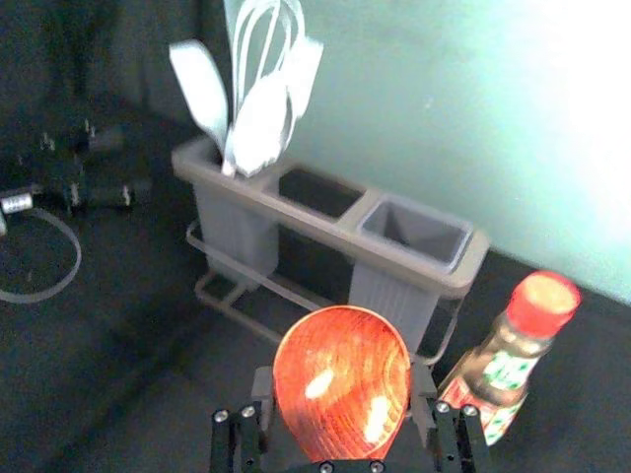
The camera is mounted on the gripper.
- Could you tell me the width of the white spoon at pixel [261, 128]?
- Around 0.035 meters.
